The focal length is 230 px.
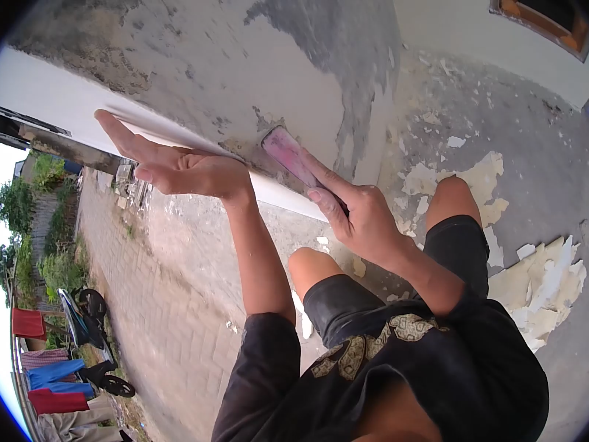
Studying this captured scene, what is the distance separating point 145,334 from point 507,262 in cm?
250.5

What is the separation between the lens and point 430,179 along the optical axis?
655 millimetres

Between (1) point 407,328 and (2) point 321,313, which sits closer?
(1) point 407,328

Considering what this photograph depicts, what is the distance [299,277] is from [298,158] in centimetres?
47.6

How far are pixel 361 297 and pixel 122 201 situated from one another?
8.856 feet

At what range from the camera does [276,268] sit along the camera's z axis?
11.62 inches

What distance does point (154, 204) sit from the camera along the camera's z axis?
1.618 m

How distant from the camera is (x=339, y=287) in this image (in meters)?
0.560

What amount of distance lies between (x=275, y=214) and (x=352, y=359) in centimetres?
80.0

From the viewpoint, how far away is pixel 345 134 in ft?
1.275

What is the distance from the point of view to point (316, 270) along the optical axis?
0.608 m

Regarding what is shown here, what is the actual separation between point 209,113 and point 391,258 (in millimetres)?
226

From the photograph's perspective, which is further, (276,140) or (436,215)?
(436,215)

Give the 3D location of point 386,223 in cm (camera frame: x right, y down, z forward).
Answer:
(9.6, 0.2, 22.4)

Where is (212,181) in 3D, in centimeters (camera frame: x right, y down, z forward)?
(-6.2, -2.9, 16.1)

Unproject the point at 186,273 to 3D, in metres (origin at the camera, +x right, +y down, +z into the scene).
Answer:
(-0.691, 0.335, 1.305)

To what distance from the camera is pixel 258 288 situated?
0.951ft

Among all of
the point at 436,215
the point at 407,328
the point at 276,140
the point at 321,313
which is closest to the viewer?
the point at 276,140

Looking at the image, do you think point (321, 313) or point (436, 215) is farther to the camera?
point (321, 313)

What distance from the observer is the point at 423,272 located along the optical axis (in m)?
0.237

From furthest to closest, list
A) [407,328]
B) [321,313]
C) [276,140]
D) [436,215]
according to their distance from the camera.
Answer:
[321,313] > [436,215] > [407,328] > [276,140]

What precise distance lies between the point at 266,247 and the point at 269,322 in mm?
112

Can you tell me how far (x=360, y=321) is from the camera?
47.1 centimetres
